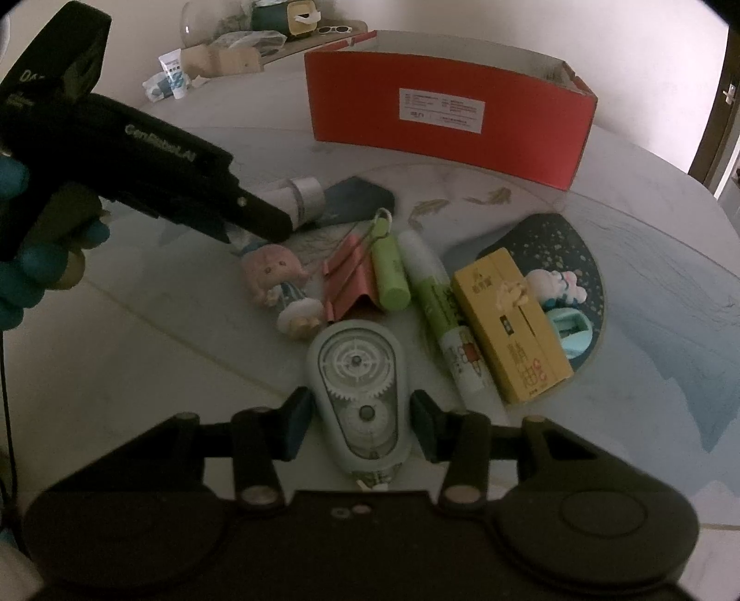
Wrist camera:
Has the surface at (x=403, y=217) got more than 0.5 meters of space between it and the camera? (yes/no) No.
Say the depth of the surface at (x=356, y=536). Use m. It's roughly 0.050 meters from the lens.
Which is at less depth: the surface at (x=478, y=401) or the surface at (x=490, y=184)? The nearer one is the surface at (x=478, y=401).
Find the depth of the surface at (x=75, y=328). Use m. It's 0.205 meters away.
The surface at (x=171, y=288) vs the surface at (x=378, y=441): is the first one nearer the camera? (yes/no) No.
I want to know how far the surface at (x=378, y=441) is from the surface at (x=478, y=401). Use m. Estimated: 0.049 meters.
If I drew a straight line from the surface at (x=403, y=217) to the surface at (x=356, y=536), how long would it be? Use m. About 0.235 meters apart.
